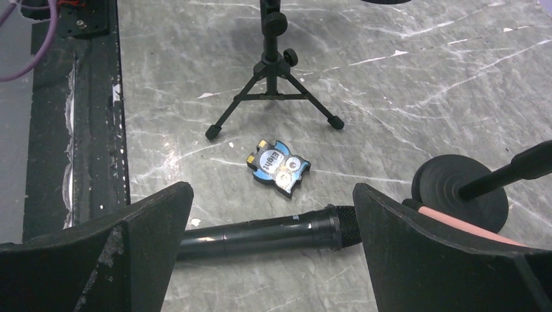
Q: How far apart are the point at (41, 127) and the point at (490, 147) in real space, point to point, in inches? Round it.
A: 24 inches
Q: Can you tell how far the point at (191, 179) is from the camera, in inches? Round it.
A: 14 inches
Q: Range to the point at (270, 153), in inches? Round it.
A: 14 inches
